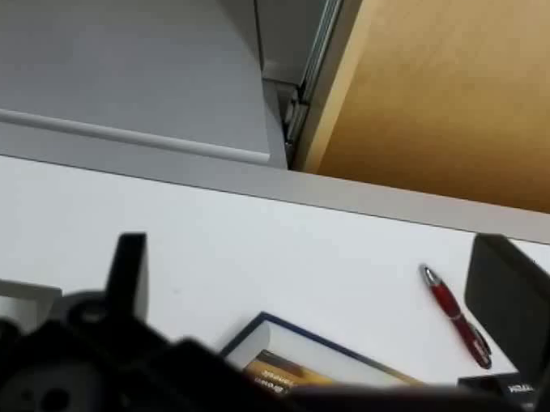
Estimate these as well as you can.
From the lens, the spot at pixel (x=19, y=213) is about 16.2 inches away.
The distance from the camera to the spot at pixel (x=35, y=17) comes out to 21.8 inches.
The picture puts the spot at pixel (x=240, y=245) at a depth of 17.4 inches.
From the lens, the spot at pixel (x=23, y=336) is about 4.2 inches away.
